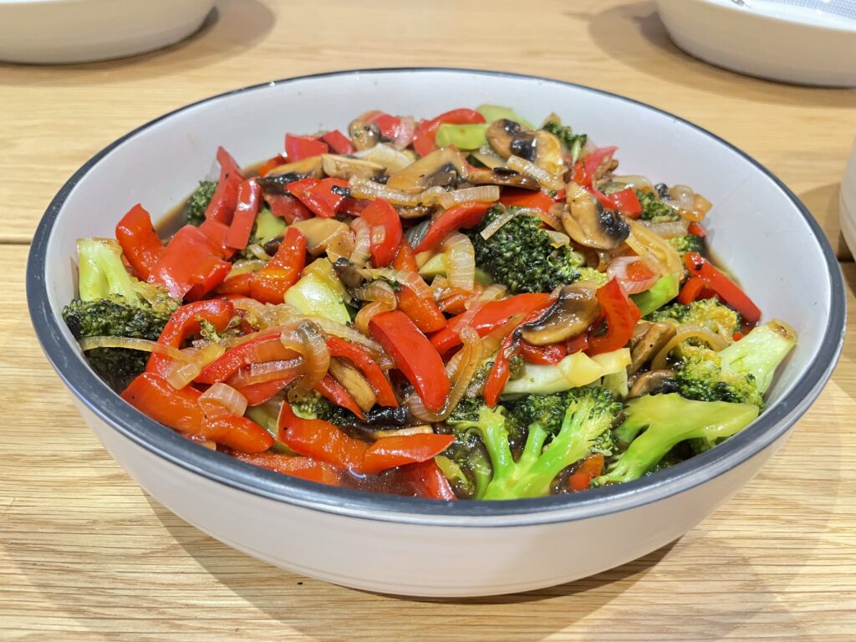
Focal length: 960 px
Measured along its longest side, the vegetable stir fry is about 0.235 m.
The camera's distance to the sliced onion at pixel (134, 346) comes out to 0.293 m.
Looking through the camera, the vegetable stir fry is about 0.308 m away.
